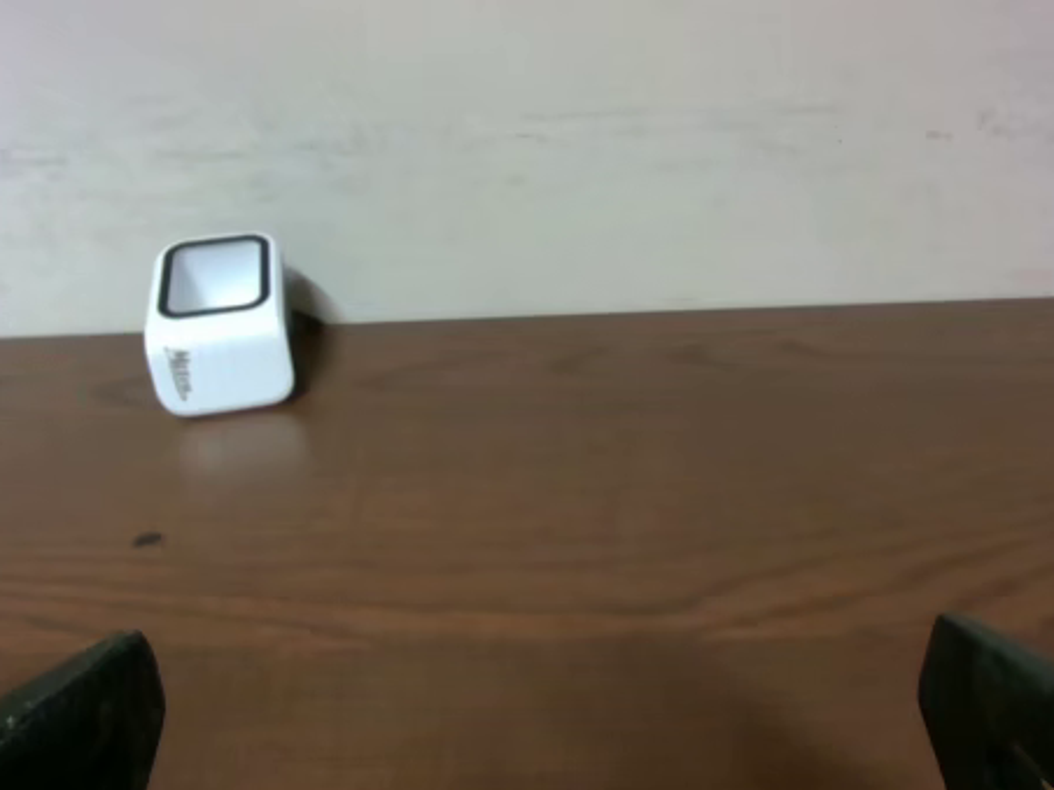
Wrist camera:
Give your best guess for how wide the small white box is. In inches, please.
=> 3.4 inches
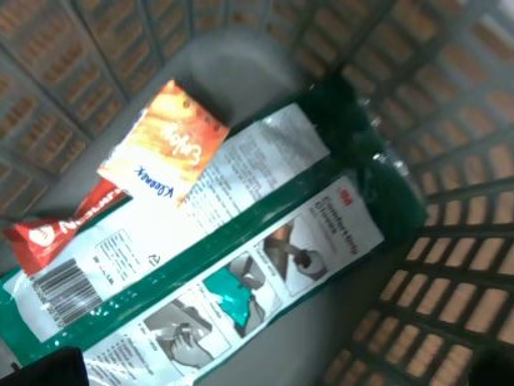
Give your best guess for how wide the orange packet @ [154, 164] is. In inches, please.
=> 1.9 inches
